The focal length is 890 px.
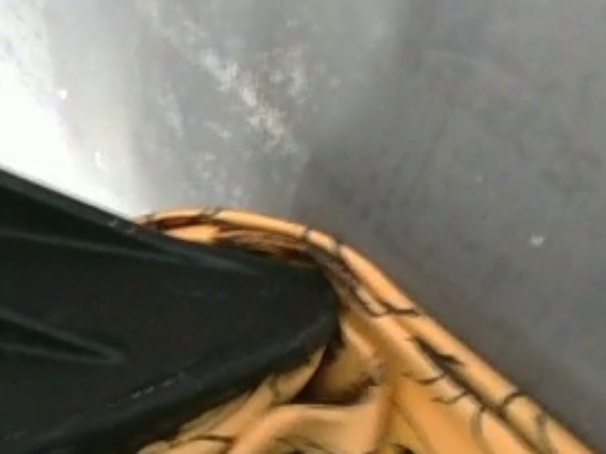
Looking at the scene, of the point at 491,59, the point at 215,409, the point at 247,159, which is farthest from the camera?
the point at 247,159

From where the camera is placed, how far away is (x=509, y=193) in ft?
0.359

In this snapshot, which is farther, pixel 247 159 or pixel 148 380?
pixel 247 159

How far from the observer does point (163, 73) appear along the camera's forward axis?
0.529ft

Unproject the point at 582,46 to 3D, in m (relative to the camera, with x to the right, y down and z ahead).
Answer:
(0.027, -0.017, 0.094)

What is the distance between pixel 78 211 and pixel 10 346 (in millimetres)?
26

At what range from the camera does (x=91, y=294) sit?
0.130 metres

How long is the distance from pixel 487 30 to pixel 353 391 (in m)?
0.058

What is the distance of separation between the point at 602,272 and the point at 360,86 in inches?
1.57

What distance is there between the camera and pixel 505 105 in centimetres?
10.5

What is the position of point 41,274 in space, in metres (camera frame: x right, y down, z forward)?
(-0.039, 0.007, 0.131)

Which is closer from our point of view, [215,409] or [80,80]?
[215,409]

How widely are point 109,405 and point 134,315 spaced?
17 millimetres

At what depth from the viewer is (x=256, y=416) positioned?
130 mm

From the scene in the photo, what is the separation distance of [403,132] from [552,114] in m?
0.024

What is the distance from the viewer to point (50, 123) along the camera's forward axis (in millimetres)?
215

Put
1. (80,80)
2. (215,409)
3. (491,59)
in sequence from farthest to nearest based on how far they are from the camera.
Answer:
1. (80,80)
2. (215,409)
3. (491,59)

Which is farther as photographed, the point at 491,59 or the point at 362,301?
the point at 362,301

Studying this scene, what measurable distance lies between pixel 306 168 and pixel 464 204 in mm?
31

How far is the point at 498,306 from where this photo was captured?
119mm

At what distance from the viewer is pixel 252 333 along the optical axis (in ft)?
0.424

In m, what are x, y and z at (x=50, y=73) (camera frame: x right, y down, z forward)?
(-0.057, -0.034, 0.200)

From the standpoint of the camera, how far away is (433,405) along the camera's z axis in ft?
0.422
